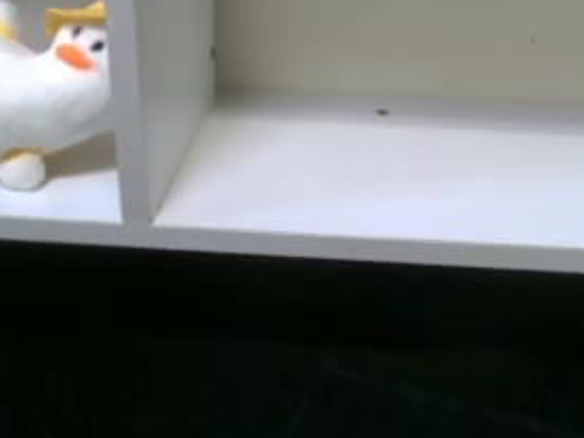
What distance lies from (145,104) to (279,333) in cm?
15.4

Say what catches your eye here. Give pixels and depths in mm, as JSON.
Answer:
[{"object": "white divider", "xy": [149, 14], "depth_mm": 292}]

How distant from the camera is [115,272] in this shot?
0.44m

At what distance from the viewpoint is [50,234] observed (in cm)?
32.0

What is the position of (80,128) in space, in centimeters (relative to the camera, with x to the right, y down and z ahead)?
(-9.8, -4.2, 32.9)

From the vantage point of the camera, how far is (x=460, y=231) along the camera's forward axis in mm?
310

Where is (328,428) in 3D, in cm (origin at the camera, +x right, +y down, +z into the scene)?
(1.7, 9.6, 32.6)

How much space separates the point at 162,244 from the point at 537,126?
23.6 centimetres

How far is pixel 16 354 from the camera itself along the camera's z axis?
370 millimetres

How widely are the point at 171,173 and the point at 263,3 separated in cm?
15.0

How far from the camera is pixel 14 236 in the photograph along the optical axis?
0.32 m

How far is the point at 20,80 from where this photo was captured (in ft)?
1.03

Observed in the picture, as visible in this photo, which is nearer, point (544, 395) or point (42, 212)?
point (42, 212)

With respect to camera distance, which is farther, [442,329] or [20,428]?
[442,329]

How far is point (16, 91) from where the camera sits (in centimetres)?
31.3

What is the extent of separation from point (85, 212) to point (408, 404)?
0.580ft

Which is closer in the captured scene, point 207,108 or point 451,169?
point 451,169

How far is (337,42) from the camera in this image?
1.448 feet
